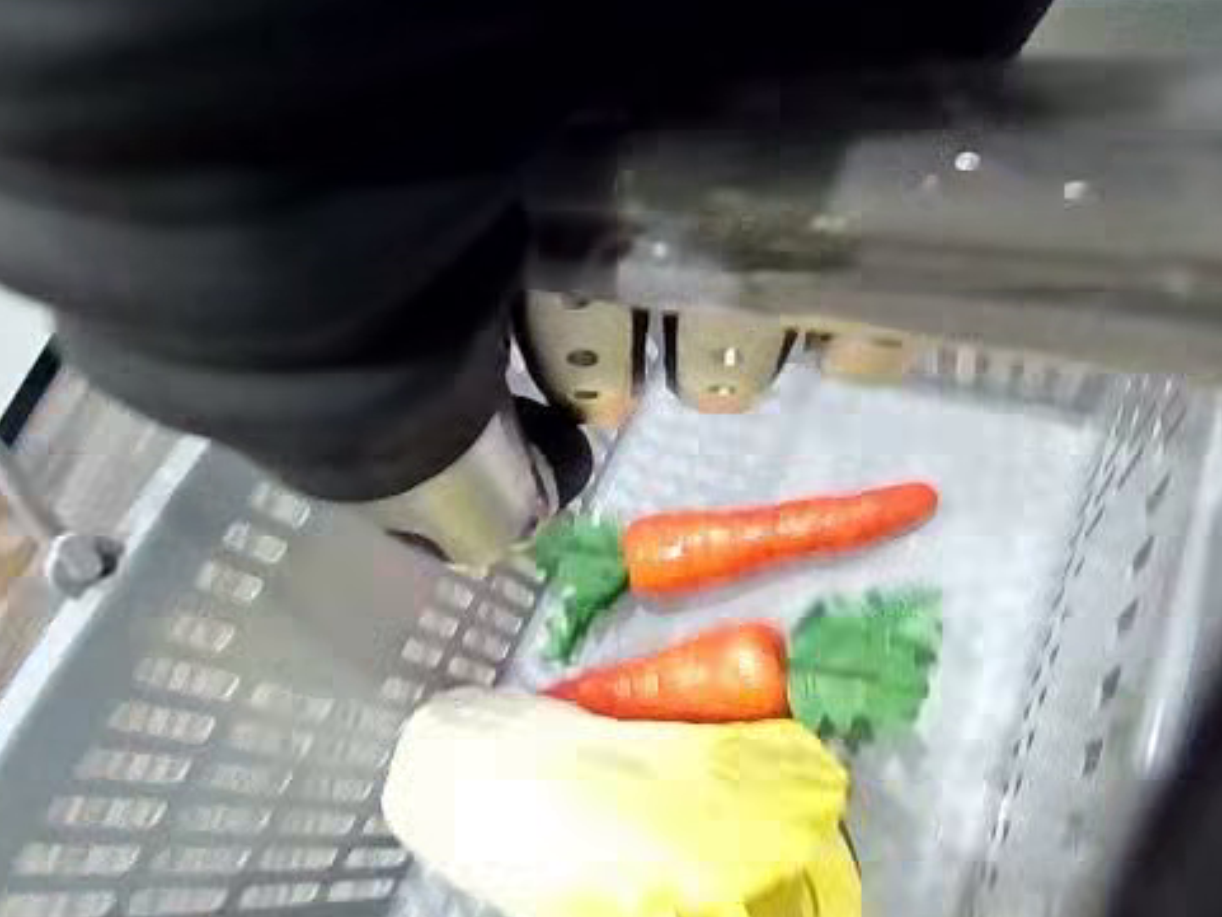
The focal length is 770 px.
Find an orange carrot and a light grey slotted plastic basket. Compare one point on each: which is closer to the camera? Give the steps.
Orange carrot: pixel (722, 674), depth ≈ 31.3 cm
Light grey slotted plastic basket: pixel (156, 844), depth ≈ 25.6 cm
Comparison: 25.6 < 31.3
Closer to the camera: light grey slotted plastic basket
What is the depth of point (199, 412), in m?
0.07
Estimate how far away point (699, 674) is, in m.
0.32
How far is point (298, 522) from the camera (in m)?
0.28
